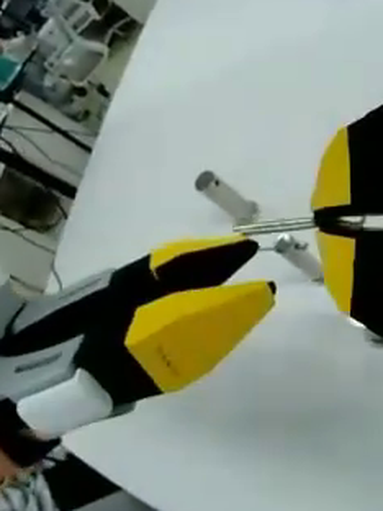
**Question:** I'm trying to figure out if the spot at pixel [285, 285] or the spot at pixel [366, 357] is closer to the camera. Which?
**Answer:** spot at pixel [366, 357]

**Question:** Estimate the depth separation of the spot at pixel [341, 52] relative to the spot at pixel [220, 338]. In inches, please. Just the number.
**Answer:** 7.4

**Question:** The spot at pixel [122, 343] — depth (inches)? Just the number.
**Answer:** 4.2

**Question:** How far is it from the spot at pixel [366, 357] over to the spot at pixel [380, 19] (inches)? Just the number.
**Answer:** 13.5

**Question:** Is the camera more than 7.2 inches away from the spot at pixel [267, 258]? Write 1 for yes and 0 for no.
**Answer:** 1

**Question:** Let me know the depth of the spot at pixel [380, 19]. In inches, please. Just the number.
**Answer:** 10.8

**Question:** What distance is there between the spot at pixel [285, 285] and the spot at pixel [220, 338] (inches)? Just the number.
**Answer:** 6.6

